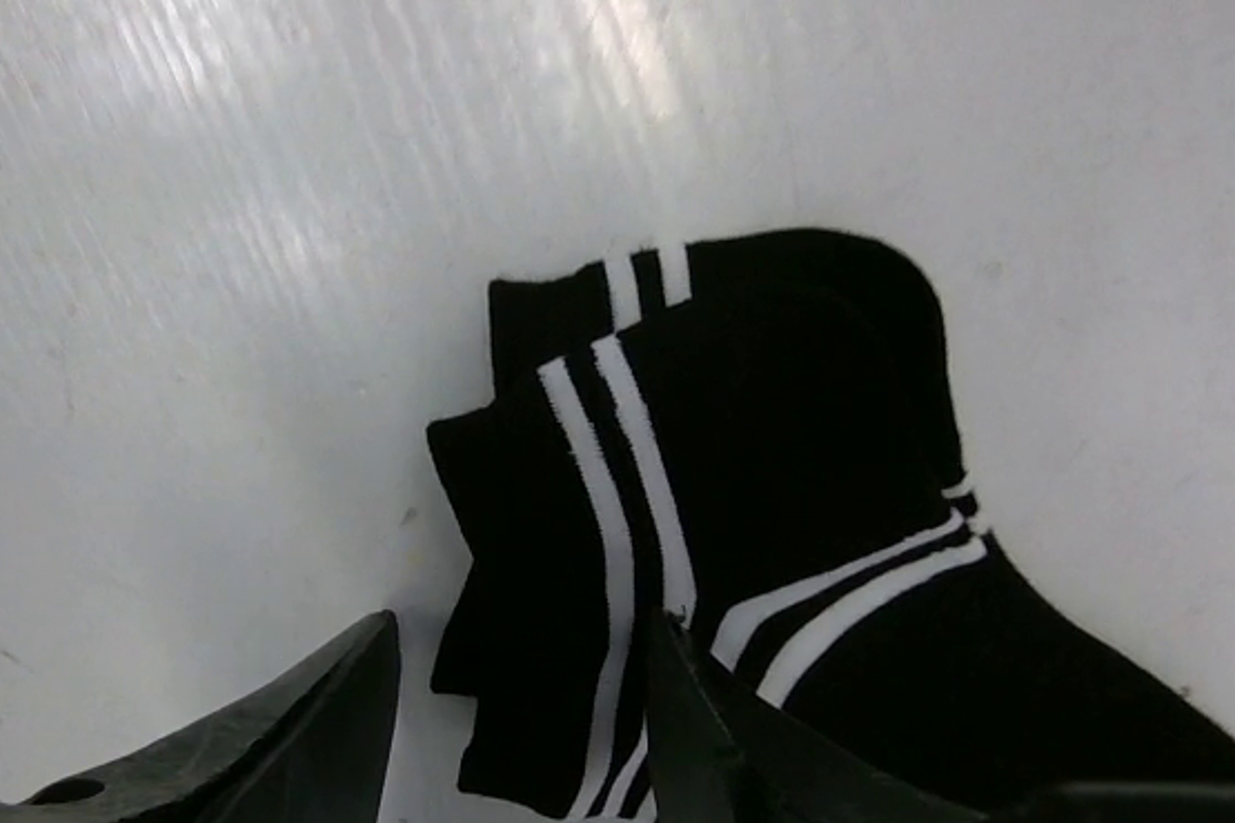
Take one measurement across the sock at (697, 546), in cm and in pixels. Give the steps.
Physical size ≈ 7.7 cm
Edges: (486, 641), (917, 449)
Apparent size = √((917 - 486)² + (641 - 449)²) = 472 px
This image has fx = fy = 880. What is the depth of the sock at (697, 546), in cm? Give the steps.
Distance = focal length × physical size / apparent size = 880 × 7.7 / 472 = 14.4 cm
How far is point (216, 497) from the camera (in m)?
0.144
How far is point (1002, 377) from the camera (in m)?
0.138
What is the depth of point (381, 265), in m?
0.132
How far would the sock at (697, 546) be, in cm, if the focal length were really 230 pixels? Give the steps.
Distance = focal length × physical size / apparent size = 230 × 7.7 / 472 = 3.8 cm
